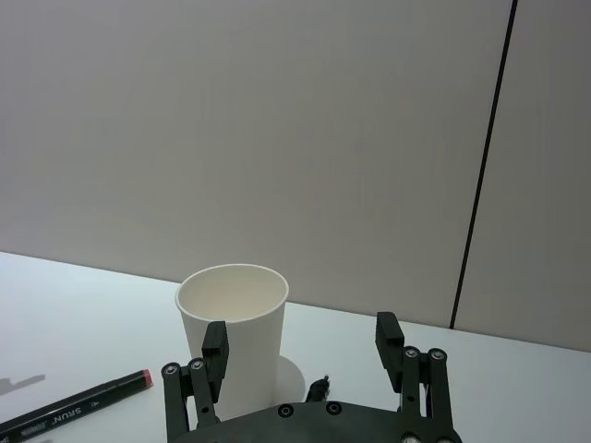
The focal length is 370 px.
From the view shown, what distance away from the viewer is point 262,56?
378mm

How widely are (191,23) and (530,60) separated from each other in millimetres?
332

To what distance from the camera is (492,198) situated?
369 mm

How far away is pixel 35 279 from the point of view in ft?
1.648

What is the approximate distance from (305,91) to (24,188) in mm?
439

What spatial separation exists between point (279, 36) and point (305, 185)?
157 millimetres

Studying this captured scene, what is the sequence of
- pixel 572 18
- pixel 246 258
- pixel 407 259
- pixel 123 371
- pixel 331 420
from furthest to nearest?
pixel 246 258 > pixel 407 259 > pixel 123 371 > pixel 572 18 > pixel 331 420

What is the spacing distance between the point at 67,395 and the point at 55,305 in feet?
0.527

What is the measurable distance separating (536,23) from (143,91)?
0.402 meters

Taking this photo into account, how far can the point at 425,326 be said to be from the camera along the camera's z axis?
42.5 cm

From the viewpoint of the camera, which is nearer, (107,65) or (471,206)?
(471,206)

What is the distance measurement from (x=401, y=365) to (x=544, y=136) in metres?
0.306

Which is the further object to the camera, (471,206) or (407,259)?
(407,259)

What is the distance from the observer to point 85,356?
375 mm

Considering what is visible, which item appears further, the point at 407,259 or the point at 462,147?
the point at 407,259

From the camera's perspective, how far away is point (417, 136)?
1.201 ft

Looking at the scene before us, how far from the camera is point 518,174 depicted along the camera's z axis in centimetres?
35.3

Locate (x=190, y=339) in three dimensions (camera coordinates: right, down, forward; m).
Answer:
(-0.076, 0.087, 0.268)

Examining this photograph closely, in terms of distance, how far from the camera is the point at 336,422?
104 mm

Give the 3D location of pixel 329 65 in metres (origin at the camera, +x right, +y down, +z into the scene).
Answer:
(0.035, -0.157, 0.364)

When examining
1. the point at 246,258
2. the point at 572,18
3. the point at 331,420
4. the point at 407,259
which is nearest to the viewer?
the point at 331,420

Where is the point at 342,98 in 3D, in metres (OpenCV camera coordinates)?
(0.049, -0.127, 0.372)

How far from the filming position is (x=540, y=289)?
15.23 inches
